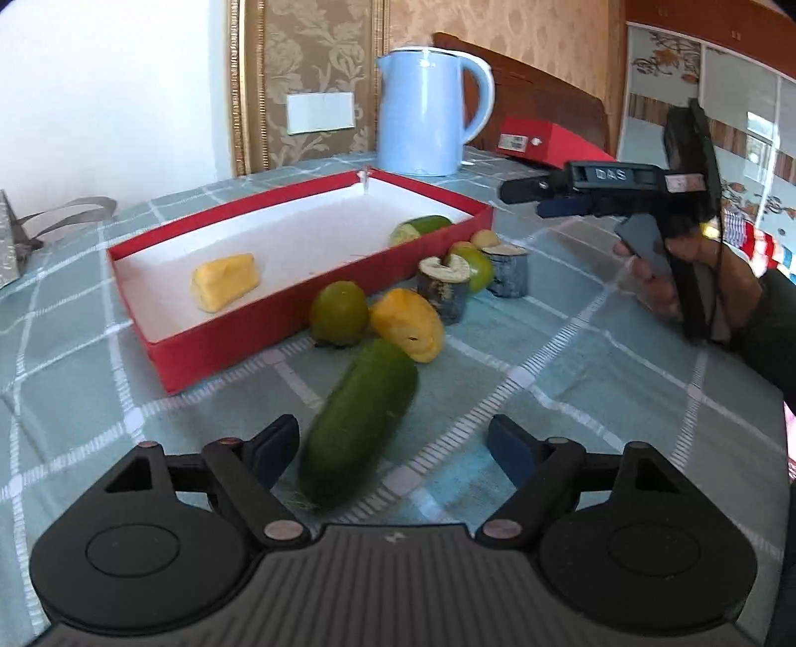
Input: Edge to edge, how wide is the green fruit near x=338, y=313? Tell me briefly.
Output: About 3.2 centimetres across.
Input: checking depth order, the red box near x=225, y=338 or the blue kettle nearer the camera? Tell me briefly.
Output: The red box, by the look of it.
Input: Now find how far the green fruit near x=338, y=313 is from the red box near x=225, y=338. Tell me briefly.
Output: Just about 6.3 centimetres.
